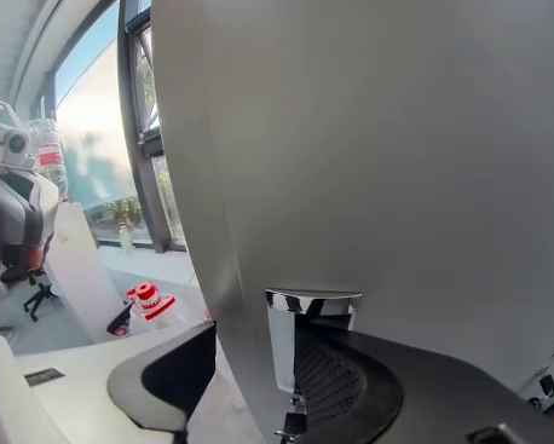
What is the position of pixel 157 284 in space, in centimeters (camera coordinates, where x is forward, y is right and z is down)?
(75.9, -58.4, 30.9)

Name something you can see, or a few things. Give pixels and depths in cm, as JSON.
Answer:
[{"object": "grey locker door handle", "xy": [311, 327], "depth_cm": 8.6}]

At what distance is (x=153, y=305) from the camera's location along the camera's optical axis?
45.5 centimetres

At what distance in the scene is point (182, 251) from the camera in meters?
0.992

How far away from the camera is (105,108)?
0.881 m

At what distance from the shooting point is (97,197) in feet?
3.669

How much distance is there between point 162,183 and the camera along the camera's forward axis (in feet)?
3.188

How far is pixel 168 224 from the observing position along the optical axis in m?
1.040

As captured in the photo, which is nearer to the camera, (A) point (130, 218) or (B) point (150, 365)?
(B) point (150, 365)

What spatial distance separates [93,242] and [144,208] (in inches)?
13.84

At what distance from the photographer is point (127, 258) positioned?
964 millimetres

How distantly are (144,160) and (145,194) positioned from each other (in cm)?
21.0

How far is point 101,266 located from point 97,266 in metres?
0.021

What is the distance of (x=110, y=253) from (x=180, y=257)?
2.369 ft

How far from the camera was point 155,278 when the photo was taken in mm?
768

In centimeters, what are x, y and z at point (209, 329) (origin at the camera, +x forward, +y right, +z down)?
(8.5, -3.5, 5.8)

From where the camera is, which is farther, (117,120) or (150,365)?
(117,120)

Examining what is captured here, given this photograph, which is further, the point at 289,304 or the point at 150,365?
the point at 289,304
